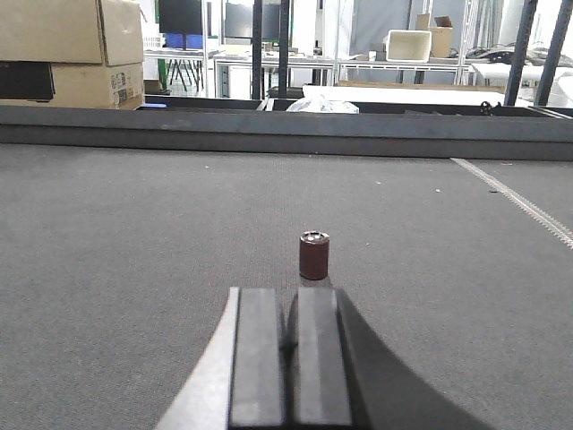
Length of the small dark reddish-brown cylinder?
51 millimetres.
Need depth of the pale strip from the camera.
672 millimetres.
distance from the small dark reddish-brown cylinder to the pale strip?
395 millimetres.
What's the actual width across the small dark reddish-brown cylinder?
31 millimetres.
